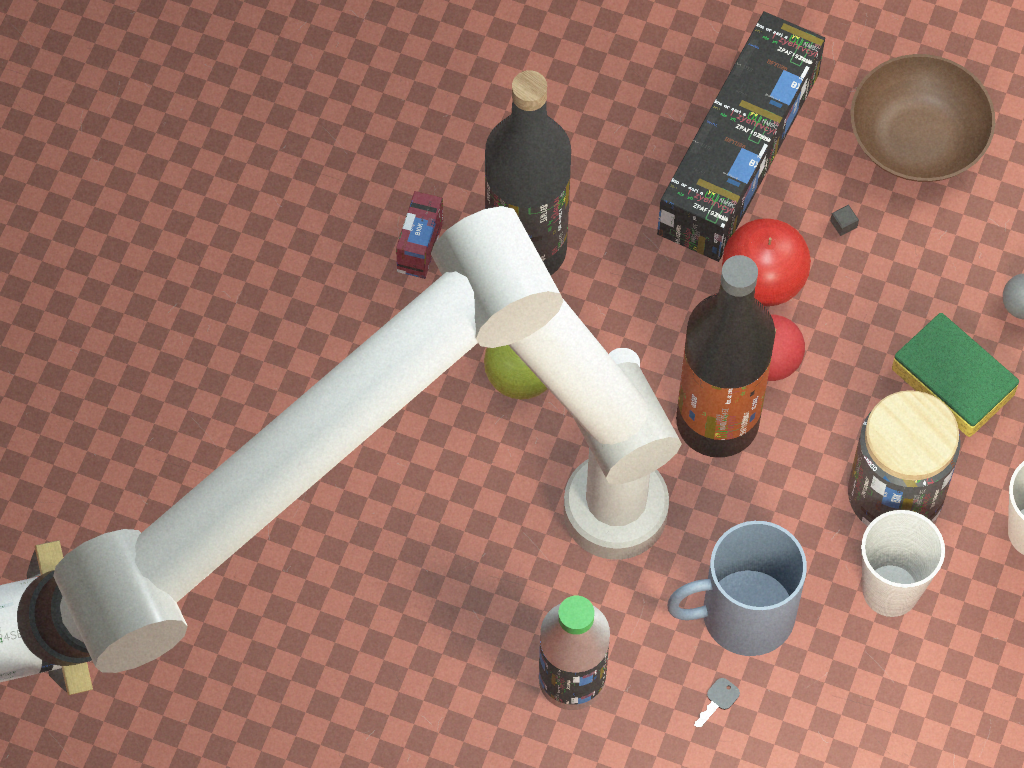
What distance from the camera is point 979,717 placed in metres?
2.969

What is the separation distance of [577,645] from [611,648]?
0.479ft

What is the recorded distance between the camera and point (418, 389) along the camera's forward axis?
2.469 meters

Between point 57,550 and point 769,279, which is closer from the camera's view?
point 57,550

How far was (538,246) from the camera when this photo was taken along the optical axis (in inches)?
121.19

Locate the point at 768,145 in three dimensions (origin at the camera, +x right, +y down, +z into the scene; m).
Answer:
(0.236, -0.220, 3.129)

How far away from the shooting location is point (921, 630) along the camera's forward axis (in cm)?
300.2

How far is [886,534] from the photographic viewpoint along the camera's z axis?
2.970 meters

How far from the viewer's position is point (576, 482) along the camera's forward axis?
3022 millimetres

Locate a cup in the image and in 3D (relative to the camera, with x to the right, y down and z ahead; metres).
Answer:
[899, 561], at (0.344, 0.158, 3.014)

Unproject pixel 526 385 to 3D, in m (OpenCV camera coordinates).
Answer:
(0.013, 0.001, 3.049)

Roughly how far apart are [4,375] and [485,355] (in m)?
0.441

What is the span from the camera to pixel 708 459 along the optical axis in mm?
3070

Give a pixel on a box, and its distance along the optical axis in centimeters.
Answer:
(419, 234), 310.7 centimeters

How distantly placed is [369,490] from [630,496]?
255 millimetres

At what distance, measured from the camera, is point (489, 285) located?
2.460 m

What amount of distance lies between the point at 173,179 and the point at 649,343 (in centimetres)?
47.5

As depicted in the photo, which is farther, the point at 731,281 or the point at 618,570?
the point at 618,570
